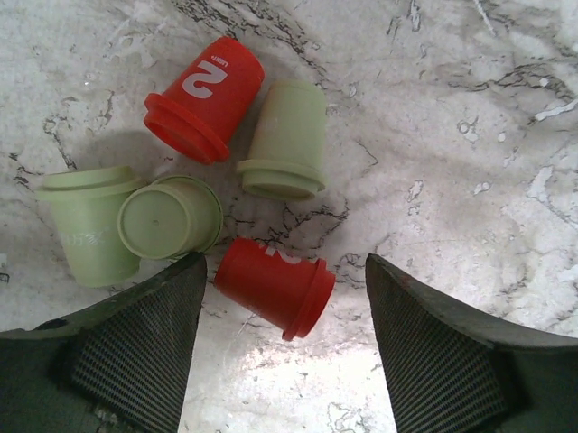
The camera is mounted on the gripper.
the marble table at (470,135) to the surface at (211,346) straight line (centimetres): 16
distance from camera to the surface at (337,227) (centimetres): 17
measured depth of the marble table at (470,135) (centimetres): 17
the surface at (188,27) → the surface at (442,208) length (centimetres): 14
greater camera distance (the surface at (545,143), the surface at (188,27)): surface at (545,143)
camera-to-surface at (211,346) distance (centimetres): 16
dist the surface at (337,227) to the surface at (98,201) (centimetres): 10
